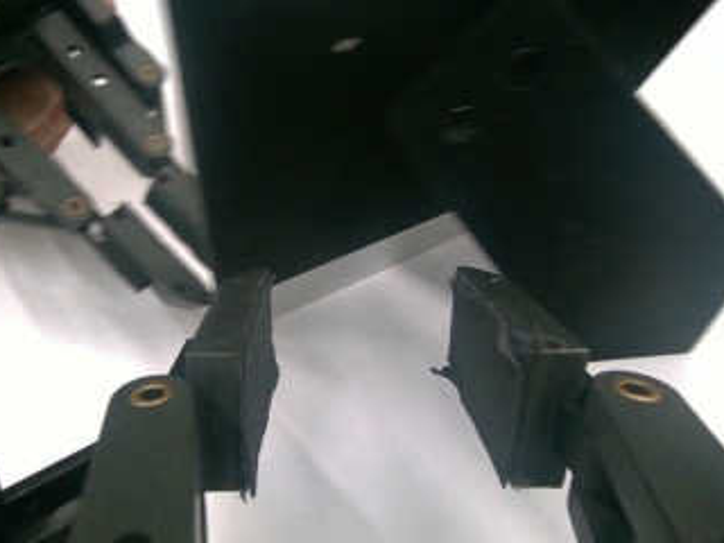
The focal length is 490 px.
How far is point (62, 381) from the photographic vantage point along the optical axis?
0.156 m

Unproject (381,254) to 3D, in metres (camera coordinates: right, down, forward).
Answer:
(0.007, -0.007, 0.201)

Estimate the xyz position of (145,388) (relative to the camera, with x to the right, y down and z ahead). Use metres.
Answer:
(-0.029, 0.016, 0.064)

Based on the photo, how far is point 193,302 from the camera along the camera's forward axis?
148 mm

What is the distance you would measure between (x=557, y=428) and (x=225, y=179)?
0.076 m

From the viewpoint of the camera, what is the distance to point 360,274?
0.194 m

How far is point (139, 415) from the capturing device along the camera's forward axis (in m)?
0.059

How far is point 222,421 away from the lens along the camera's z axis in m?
0.066

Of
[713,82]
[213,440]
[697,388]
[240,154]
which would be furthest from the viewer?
[713,82]

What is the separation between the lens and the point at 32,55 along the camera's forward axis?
13.7 centimetres

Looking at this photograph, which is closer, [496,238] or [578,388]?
[578,388]

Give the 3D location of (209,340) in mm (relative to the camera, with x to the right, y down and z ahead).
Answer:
(-22, 10, 68)

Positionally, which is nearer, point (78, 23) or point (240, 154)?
point (240, 154)

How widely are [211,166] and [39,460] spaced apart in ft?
0.370

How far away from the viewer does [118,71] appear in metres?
0.145

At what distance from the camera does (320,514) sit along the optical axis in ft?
0.455

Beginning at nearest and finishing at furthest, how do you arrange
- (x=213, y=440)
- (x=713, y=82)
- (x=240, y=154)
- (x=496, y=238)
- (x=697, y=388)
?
(x=213, y=440) → (x=240, y=154) → (x=496, y=238) → (x=697, y=388) → (x=713, y=82)

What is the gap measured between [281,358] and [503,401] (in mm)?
104

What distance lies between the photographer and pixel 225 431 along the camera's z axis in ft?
0.218

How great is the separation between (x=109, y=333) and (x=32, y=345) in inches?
1.04

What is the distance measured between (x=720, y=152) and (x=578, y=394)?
0.251 m

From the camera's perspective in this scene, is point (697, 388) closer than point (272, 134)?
No
